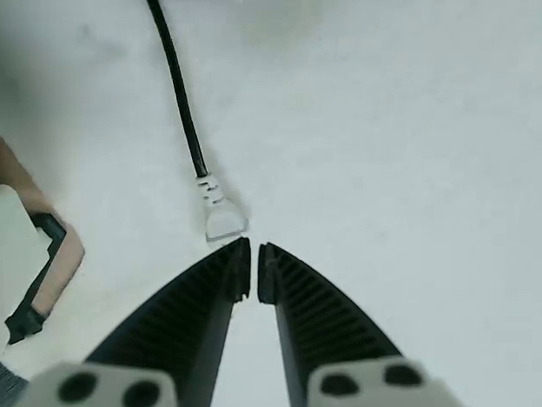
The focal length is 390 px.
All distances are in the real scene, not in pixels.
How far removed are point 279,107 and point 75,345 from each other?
18.2cm

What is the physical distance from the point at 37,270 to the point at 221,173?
0.331 ft

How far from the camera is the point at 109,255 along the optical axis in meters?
0.209

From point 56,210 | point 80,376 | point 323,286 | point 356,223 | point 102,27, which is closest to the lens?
point 80,376

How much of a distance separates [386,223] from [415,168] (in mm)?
36

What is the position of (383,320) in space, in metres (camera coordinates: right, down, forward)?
(0.074, 0.077, 0.265)

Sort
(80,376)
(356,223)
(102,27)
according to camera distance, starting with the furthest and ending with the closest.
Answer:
(356,223)
(102,27)
(80,376)

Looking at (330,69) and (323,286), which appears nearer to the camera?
(323,286)

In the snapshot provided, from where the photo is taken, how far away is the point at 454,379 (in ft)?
0.998

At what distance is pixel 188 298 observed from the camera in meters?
0.103

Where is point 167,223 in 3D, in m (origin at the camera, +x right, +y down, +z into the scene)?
(-0.055, 0.011, 0.207)

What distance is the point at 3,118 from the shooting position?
0.172m

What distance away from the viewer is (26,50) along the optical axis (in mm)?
162

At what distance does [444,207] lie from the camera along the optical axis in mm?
235

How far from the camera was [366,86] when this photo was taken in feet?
0.633

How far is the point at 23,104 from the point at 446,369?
0.316m

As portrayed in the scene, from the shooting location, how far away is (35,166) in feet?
0.600

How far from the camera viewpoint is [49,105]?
0.173m

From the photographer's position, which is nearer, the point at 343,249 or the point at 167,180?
the point at 167,180

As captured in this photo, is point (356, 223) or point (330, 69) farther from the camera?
point (356, 223)

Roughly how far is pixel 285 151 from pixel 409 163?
0.070 meters

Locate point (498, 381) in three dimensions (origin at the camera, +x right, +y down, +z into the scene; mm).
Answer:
(179, 140, 316)

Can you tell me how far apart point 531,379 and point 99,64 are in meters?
0.384
